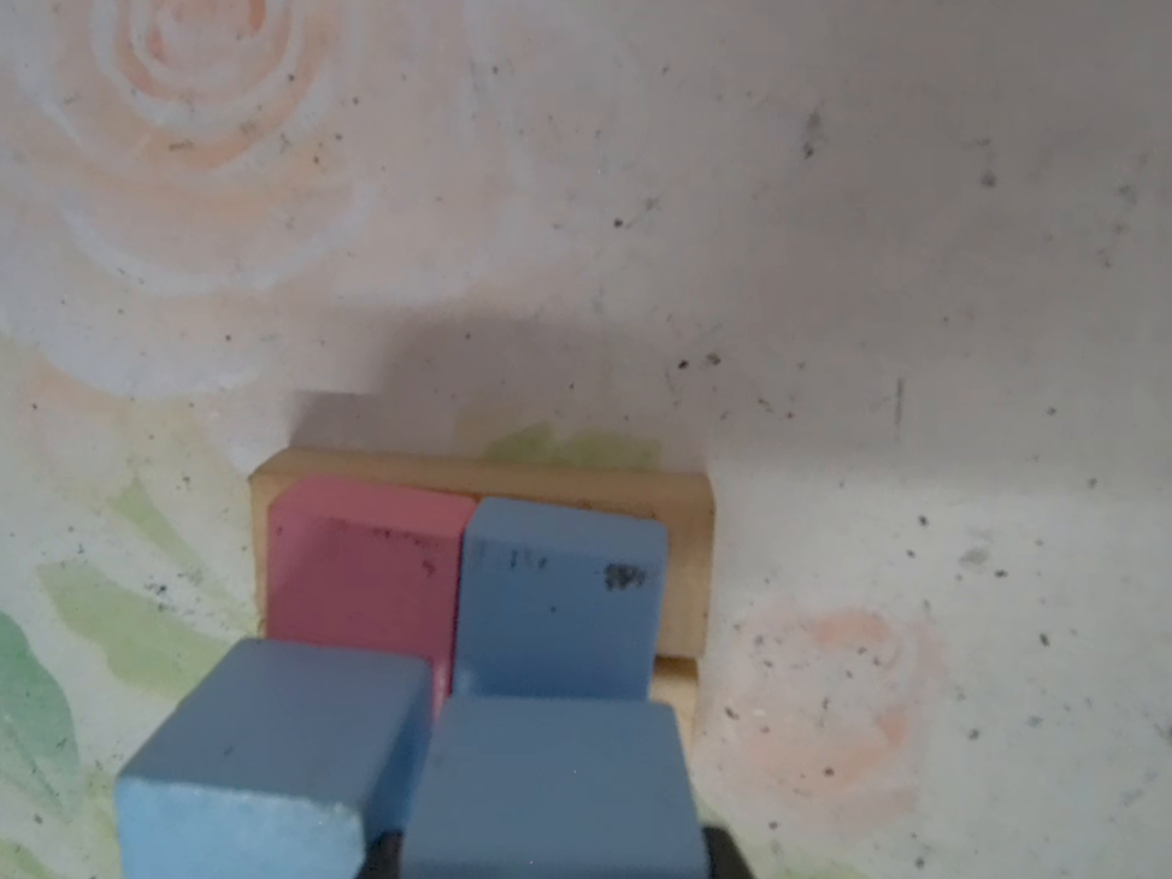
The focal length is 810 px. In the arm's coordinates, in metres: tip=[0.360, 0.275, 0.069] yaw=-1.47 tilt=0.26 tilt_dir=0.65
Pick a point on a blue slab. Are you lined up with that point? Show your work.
Blue slab: at (563, 568)
Spot straight below the gripper: (542, 878)
Gap right in the image: about 0.000 m
Gap up in the image: about 0.025 m
Image right, in the arm's axes = (cos(yaw), sin(yaw)) = (cos(-1.47), sin(-1.47)) = (0.101, -0.995)
Image up, in the arm's axes = (-sin(yaw), cos(yaw)) = (0.995, 0.101)
Move = gap right * image right + gap up * image up = 0.000 * (0.101, -0.995) + 0.025 * (0.995, 0.101) = (0.025, 0.003) m
New position = tip + move = (0.360, 0.275) + (0.025, 0.003) = (0.385, 0.278) m
Length of the move = sqrt(0.025^2 + 0.003^2) = 0.025 m
Lined up (within 0.02 m)? 0.025 >= 0.02, so no
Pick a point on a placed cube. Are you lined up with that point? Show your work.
Placed cube: at (274, 774)
Spot straight below the gripper: (542, 878)
Gap right in the image: about -0.030 m
Gap up in the image: about 0.012 m
Image right, in the arm's axes = (cos(yaw), sin(yaw)) = (cos(-1.47), sin(-1.47)) = (0.101, -0.995)
Image up, in the arm's axes = (-sin(yaw), cos(yaw)) = (0.995, 0.101)
Move = gap right * image right + gap up * image up = -0.030 * (0.101, -0.995) + 0.012 * (0.995, 0.101) = (0.009, 0.031) m
New position = tip + move = (0.360, 0.275) + (0.009, 0.031) = (0.369, 0.306) m
Length of the move = sqrt(0.009^2 + 0.031^2) = 0.032 m
Lined up (within 0.02 m)? 0.032 >= 0.02, so no
